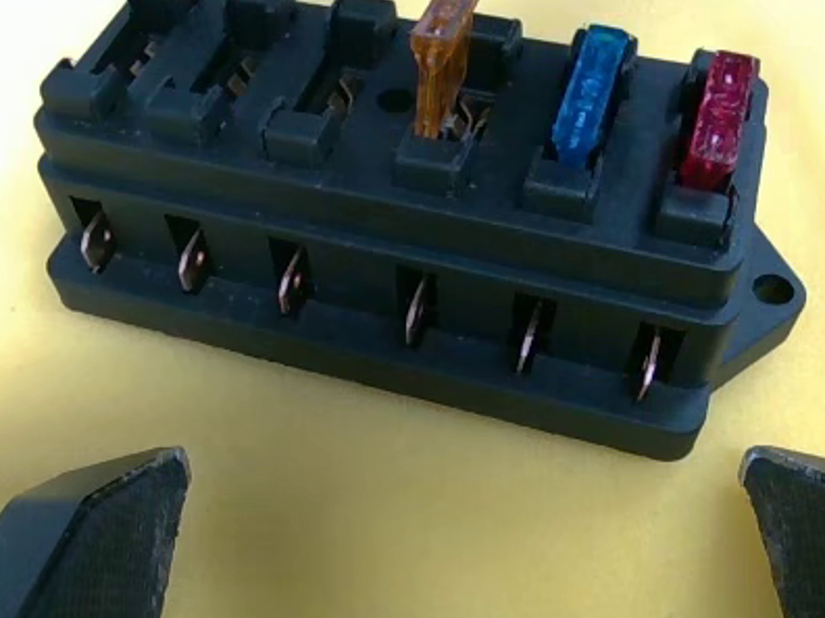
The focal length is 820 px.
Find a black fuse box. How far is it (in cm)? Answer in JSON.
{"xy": [253, 202], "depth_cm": 11.0}
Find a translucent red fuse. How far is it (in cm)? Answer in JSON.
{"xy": [715, 140], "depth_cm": 9.4}
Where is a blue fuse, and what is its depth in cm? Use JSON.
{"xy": [582, 119], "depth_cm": 9.8}
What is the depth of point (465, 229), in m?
0.101
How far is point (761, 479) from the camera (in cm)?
9.7
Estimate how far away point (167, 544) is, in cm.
9.2
